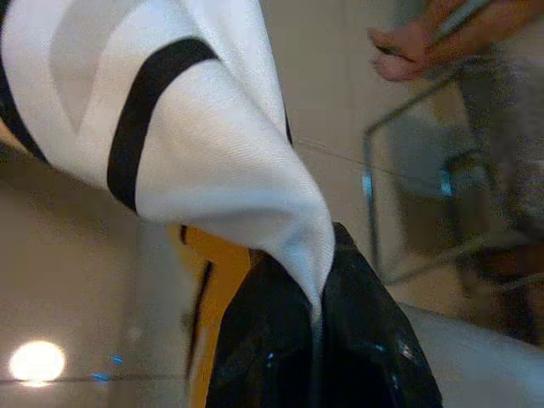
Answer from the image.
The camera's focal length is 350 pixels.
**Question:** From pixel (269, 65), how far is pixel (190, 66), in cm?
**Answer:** 3.6

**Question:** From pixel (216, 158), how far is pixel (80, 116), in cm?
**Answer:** 4.9

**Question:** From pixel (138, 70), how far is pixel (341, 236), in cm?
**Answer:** 5.7

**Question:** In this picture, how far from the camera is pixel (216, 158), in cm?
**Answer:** 6.6

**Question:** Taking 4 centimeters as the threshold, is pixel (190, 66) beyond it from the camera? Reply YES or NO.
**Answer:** YES.

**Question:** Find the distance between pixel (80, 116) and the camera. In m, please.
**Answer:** 0.090

